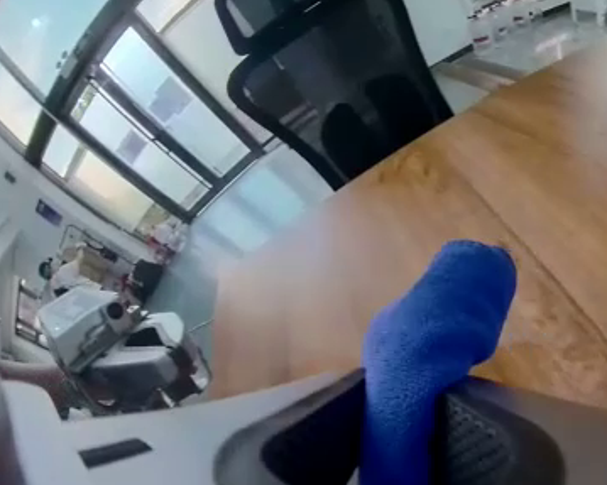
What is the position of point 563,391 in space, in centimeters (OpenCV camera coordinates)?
(17.7, 11.3, 10.4)

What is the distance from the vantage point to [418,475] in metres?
0.07

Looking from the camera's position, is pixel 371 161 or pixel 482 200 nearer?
pixel 482 200

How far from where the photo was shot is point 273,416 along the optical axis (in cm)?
6.7

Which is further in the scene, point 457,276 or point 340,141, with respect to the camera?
point 340,141

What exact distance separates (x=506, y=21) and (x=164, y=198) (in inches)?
208.82

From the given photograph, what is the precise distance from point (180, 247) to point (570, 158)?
437.5 cm

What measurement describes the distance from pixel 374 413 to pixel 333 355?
0.648 feet

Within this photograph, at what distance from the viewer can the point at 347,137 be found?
0.69 m

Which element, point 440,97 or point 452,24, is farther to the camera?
point 452,24

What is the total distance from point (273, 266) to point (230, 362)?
16.6 cm

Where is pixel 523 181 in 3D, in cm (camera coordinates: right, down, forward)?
(23.7, -7.2, 20.9)

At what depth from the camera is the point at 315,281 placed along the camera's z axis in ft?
1.16

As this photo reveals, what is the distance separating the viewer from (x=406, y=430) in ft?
0.24

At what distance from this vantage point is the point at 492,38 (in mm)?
2080

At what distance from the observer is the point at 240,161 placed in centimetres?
368.7

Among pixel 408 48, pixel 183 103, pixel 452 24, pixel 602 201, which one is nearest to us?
pixel 602 201

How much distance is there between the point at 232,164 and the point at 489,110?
377.4 centimetres

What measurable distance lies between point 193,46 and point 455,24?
3212 millimetres

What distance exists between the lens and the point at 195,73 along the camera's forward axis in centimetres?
294.2

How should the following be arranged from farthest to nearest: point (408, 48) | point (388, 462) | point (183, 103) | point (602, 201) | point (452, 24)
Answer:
point (183, 103) → point (452, 24) → point (408, 48) → point (602, 201) → point (388, 462)

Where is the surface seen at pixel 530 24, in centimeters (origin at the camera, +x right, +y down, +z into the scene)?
(268.6, -302.6, 186.0)

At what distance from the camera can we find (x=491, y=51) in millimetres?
2009
